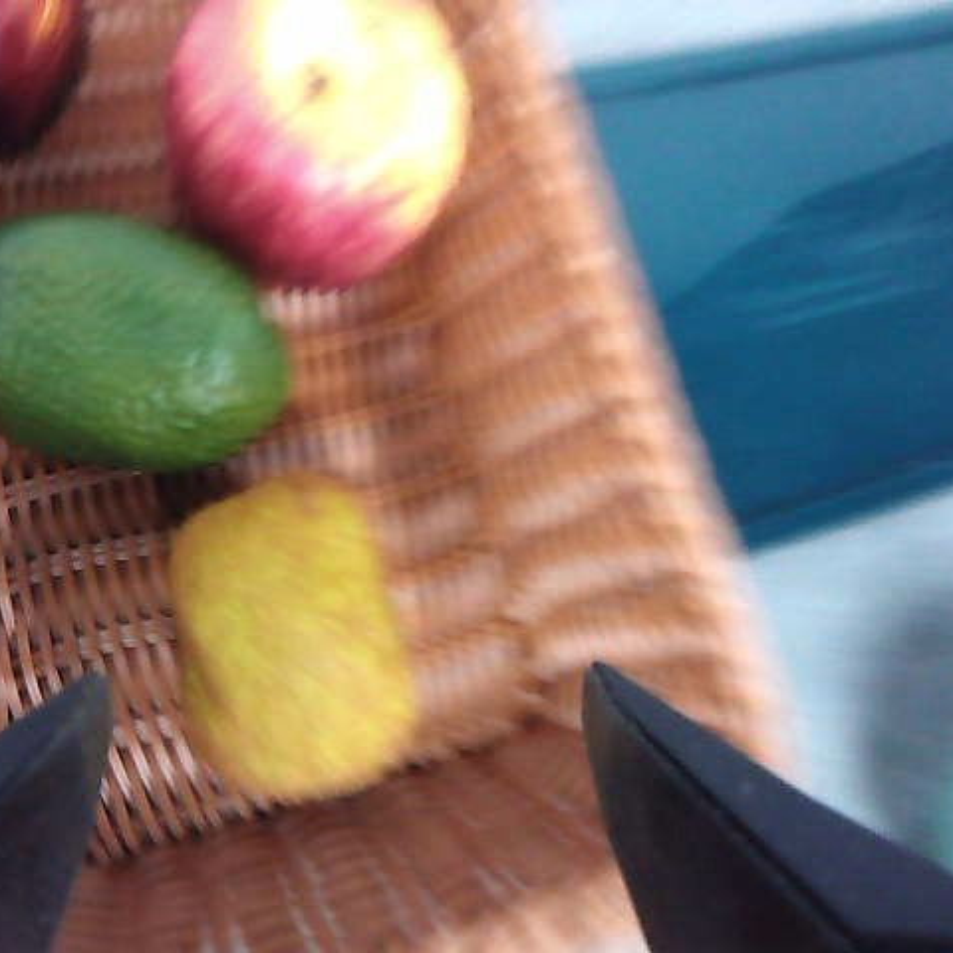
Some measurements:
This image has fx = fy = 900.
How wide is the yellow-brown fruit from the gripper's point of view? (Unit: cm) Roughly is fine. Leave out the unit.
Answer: 5
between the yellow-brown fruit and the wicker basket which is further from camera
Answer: wicker basket
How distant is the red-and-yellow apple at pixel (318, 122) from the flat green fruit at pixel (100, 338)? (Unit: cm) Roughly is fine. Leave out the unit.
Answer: 6
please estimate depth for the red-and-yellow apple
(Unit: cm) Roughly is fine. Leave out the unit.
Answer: 19
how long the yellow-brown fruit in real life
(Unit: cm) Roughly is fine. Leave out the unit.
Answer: 7
